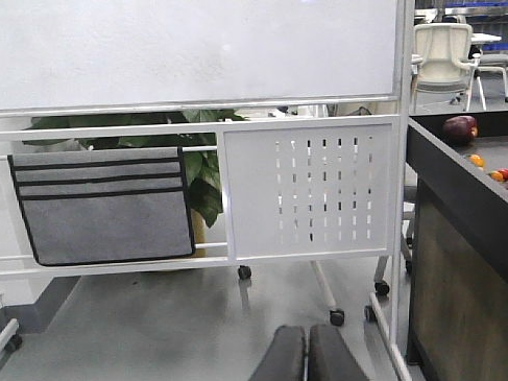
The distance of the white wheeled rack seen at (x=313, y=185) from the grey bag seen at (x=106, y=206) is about 0.52 metres.
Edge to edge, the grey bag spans 0.41 metres.
